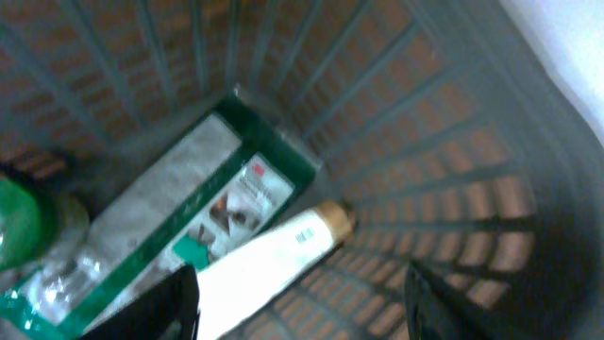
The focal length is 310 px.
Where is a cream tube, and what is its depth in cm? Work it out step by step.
Location: (250, 275)
Edge pixels: (250, 241), (282, 290)
Size in the image = √((282 − 250)² + (290 − 241)²) = 59 px
Real size ≈ 5.9 cm
Distance = focal length × real size / size in the image = 310 × 5.9 / 59 = 31.0 cm
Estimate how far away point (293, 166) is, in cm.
36.6
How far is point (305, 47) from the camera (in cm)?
27.0
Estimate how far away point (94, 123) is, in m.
0.267
